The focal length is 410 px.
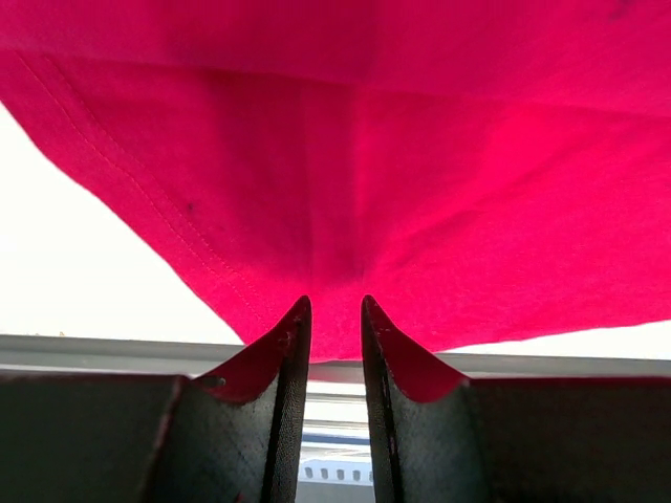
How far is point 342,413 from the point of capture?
8.81 inches

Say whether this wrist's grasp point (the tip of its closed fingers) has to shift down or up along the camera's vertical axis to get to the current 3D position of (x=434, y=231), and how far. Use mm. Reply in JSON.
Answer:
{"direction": "up", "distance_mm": 24}

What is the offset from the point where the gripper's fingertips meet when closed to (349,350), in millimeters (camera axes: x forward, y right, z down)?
(31, 7, 27)

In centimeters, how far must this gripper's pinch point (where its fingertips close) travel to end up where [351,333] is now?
3.1

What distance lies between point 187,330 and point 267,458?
0.438 ft

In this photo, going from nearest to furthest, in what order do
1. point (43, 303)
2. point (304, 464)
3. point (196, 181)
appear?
1. point (196, 181)
2. point (43, 303)
3. point (304, 464)

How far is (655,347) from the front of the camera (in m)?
0.171

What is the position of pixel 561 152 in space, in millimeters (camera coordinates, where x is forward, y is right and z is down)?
(116, 64, -28)

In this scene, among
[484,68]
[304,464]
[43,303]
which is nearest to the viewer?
[484,68]

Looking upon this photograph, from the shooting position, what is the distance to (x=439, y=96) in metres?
0.109

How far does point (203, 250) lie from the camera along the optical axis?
14.9 centimetres

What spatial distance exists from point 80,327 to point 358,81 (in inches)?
7.05

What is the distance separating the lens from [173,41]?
0.335 feet

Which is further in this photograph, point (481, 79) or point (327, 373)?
point (327, 373)

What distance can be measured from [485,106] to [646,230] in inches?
2.75

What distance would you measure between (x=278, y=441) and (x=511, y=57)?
10.4cm

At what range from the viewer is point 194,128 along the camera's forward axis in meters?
0.119

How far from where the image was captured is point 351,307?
163mm

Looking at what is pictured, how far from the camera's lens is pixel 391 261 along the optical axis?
0.146m

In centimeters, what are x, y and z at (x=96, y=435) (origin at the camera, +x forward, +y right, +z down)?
(3.0, -1.9, 1.4)

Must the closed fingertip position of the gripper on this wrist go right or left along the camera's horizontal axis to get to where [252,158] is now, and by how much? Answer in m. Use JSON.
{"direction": "left", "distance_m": 0.024}

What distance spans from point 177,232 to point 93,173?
0.033m

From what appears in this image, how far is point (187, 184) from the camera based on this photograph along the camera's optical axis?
132 millimetres

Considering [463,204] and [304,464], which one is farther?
[304,464]

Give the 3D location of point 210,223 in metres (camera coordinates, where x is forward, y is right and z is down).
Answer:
(0.140, -0.045, -0.009)

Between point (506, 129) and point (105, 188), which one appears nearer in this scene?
point (506, 129)

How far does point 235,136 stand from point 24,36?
0.056m
